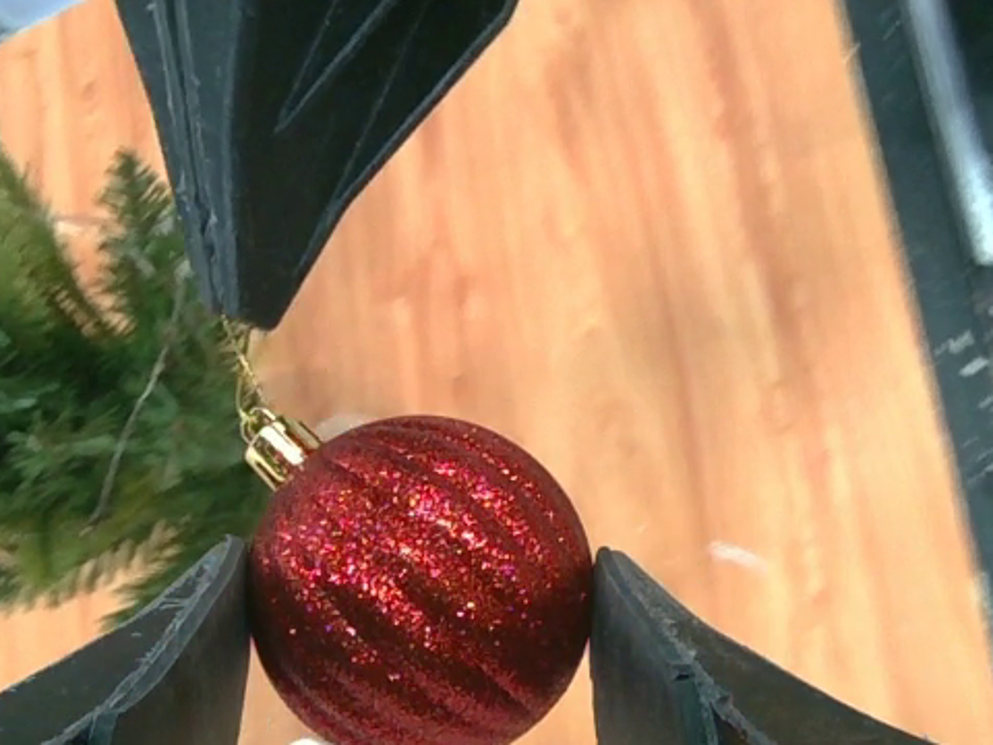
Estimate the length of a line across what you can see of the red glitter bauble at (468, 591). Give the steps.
Physical span ~ 5.0 cm
Opposite edges: (253, 591), (590, 591)
Span in pixels = 590 - 253 = 337 px
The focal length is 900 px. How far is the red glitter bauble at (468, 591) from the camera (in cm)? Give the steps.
Distance from the camera = focal length * physical span / span in pixels = 900 * 5.0 / 337 = 13.4 cm
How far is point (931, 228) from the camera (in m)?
0.48
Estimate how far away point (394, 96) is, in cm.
16.3
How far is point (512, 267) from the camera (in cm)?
56.9
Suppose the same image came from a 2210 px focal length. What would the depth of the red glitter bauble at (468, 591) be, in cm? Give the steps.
Distance from the camera = focal length * physical span / span in pixels = 2210 * 5.0 / 337 = 32.8 cm
